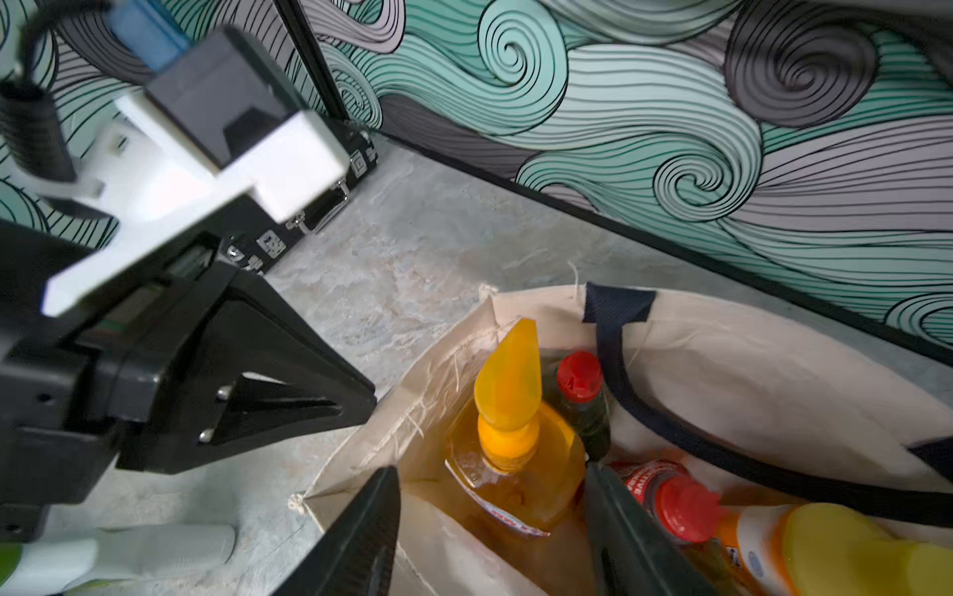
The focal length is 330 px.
The yellow cap at (514, 414) lies at roughly 16 centimetres from the camera.
To bring the tool in line with the white bottle, nudge it left.
Straight-line range from the fingertips to the shopping bag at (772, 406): 21 centimetres.
Aligning the TCP with the yellow cap at (514, 414) requires a shift to the right.
Counting only the direction the gripper points, the white bottle is ahead of the jaw tips by 11 centimetres.
